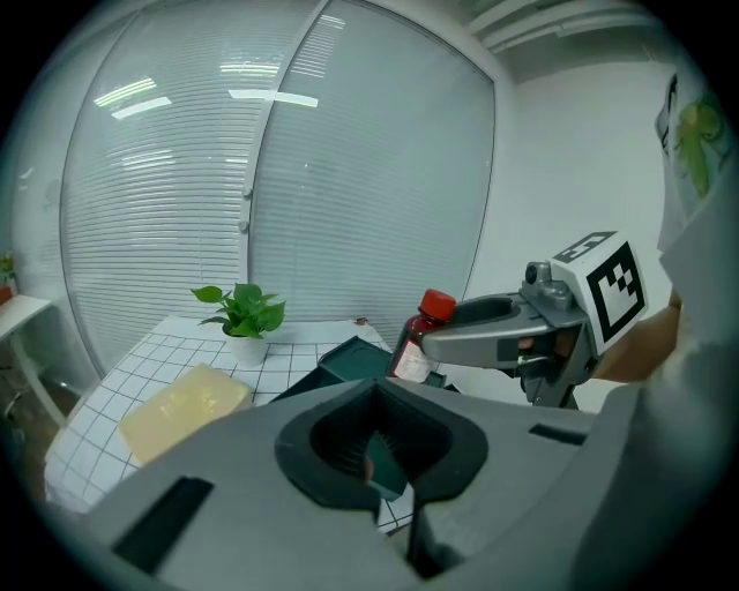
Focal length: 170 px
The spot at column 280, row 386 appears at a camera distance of 336 millimeters.
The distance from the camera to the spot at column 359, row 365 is 363 millimeters.
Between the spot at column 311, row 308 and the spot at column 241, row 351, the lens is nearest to the spot at column 241, row 351.
